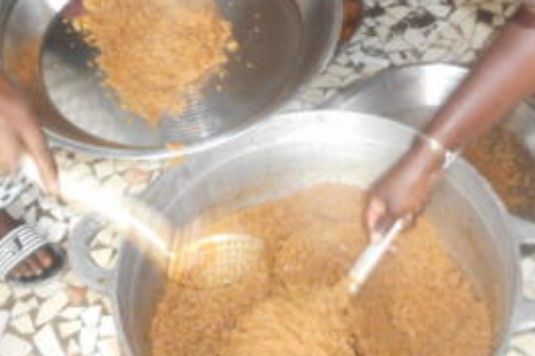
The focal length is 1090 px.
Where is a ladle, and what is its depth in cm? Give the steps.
Position in the image: (161, 233)
Edges: (21, 168), (256, 270)
Size in the image = √((256 − 21)² + (270 − 168)²) = 256 px
Real size ≈ 31.5 cm
Distance = focal length × real size ÷ size in the image = 1090 × 31.5 ÷ 256 = 134.1 cm
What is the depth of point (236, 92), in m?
1.469
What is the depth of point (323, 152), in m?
1.389
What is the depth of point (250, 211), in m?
1.404
